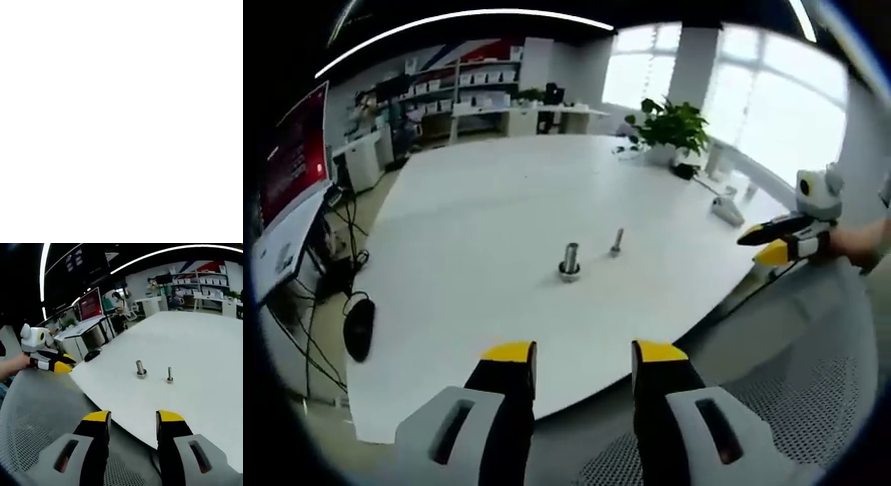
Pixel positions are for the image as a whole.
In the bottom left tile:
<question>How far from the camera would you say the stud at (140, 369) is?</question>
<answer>36.3 cm</answer>
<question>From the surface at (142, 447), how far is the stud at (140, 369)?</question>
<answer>24.6 cm</answer>
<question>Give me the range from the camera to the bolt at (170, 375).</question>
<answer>30.6 cm</answer>
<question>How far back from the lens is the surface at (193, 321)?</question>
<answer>65.2 cm</answer>
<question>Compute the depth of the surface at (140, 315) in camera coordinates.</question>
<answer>373.5 cm</answer>
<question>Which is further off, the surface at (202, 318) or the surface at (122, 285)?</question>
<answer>The surface at (122, 285)</answer>
